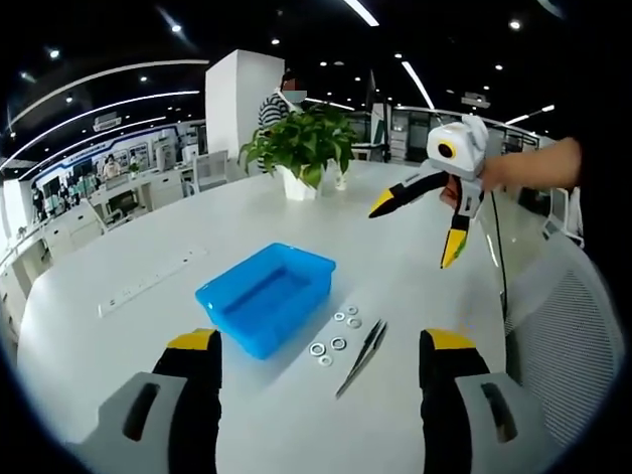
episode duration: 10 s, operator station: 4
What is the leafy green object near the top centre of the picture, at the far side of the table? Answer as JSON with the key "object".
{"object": "potted plant"}
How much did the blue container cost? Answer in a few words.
Can't tell from the photo.
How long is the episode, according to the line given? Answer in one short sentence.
The episode lasts 10 s.
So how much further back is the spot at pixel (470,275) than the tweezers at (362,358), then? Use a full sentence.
The extra depth of the spot at pixel (470,275) over the tweezers at (362,358) is 4.5in.
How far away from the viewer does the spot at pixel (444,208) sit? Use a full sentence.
The distance between the camera and the spot at pixel (444,208) comes out to 25.7in.
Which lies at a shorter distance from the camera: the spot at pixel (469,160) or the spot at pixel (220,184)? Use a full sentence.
Weighing the spot at pixel (469,160) against the spot at pixel (220,184) for camera distance, the nearer is the spot at pixel (469,160).
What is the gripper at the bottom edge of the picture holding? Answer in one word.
Nothing
